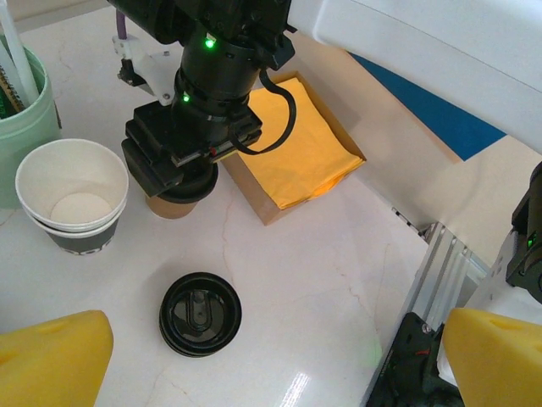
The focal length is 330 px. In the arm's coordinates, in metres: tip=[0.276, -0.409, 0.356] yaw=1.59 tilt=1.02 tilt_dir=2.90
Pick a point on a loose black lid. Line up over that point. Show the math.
Loose black lid: pixel (200, 313)
Where the gripper would land: (157, 376)
Offset right in the picture ≈ 0.034 m
Offset up in the picture ≈ 0.064 m
Picture right, in the arm's axes = (cos(yaw), sin(yaw)) = (cos(1.59), sin(1.59)) = (-0.019, 1.000)
Picture up, in the arm's axes = (-sin(yaw), cos(yaw)) = (-1.000, -0.019)
Move = offset right × picture right + offset up × picture up = 0.034 × (-0.019, 1.000) + 0.064 × (-1.000, -0.019) = (-0.065, 0.033) m
Goal = tip + move = (0.276, -0.409) + (-0.065, 0.033) = (0.211, -0.376) m
Distance to move = √((-0.065)² + 0.033²) = 0.073 m
Lined up to begin with (within 0.02 m)? 0.073 ≥ 0.02, so no
